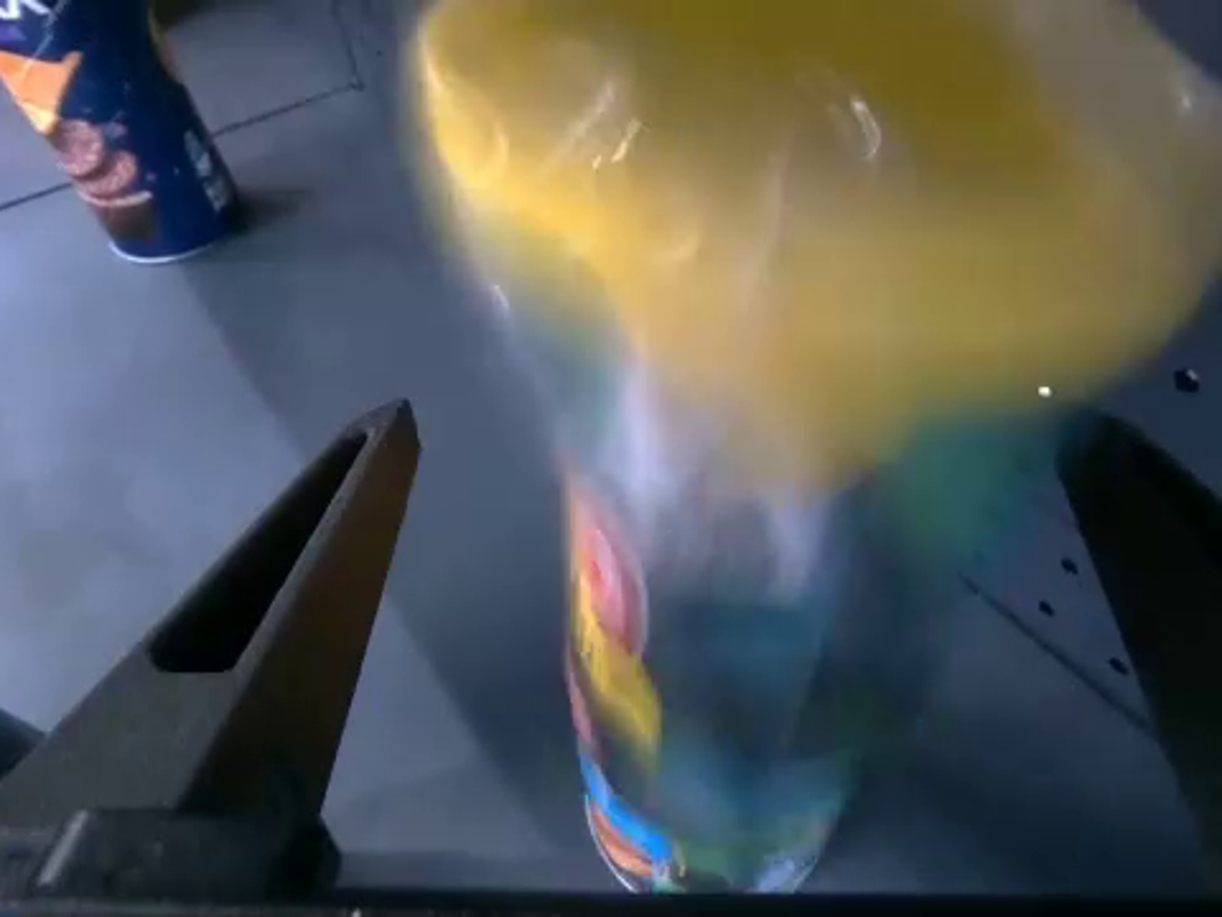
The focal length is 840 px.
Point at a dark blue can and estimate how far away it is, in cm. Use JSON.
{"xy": [80, 59], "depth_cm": 32.5}
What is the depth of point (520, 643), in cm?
26.2
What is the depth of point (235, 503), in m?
0.302
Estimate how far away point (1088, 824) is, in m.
0.221
